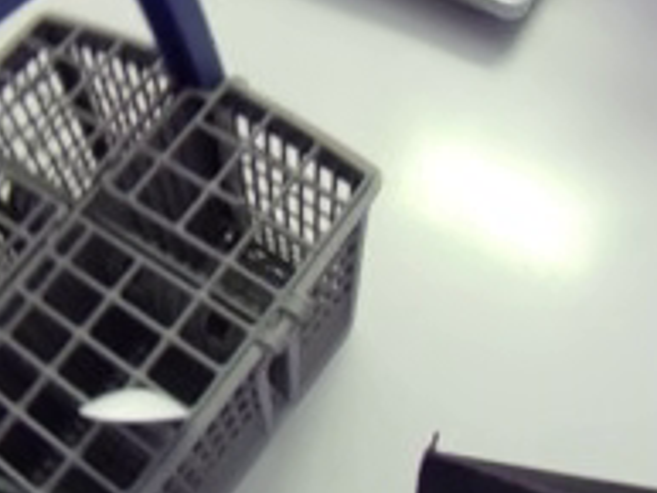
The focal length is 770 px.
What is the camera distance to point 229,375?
207 millimetres

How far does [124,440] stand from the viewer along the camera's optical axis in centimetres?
20.0

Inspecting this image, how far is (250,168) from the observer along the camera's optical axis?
24.8 cm

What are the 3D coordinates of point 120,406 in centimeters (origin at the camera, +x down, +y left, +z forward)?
(4.2, 5.4, 19.5)

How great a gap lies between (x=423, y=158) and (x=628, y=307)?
4.88 inches

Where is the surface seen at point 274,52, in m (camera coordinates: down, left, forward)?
(-0.107, 0.028, 0.415)

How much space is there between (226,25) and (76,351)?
0.839 ft

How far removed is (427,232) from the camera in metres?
0.363

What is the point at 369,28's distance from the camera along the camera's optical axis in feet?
1.383

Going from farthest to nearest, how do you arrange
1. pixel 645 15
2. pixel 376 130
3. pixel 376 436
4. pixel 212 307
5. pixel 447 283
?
pixel 645 15 → pixel 376 130 → pixel 447 283 → pixel 376 436 → pixel 212 307

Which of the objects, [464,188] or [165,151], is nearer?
[165,151]

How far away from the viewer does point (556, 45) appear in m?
0.418

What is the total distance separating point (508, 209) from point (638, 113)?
0.342 feet

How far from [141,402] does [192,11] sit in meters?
0.116

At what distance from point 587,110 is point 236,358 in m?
0.273

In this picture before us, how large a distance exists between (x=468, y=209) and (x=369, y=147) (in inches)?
2.30

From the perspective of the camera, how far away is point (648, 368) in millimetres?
334

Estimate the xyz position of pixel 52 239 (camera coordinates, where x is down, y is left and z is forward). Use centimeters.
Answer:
(-0.2, 8.3, 22.4)

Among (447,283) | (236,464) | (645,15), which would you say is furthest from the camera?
(645,15)

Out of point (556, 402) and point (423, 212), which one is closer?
point (556, 402)

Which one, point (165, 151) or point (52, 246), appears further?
point (165, 151)

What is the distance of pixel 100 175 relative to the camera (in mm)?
235

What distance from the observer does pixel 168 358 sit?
0.215 metres
